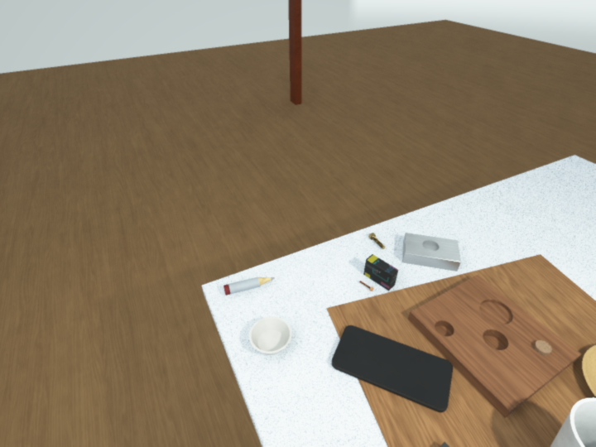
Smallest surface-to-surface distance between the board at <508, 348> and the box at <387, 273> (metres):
0.058
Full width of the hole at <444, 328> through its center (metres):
0.027
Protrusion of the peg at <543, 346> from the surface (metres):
0.006
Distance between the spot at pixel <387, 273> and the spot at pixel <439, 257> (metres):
0.114
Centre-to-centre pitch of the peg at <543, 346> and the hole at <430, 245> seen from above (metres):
0.228
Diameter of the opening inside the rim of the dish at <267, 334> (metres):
0.056
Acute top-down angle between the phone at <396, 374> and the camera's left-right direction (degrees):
25
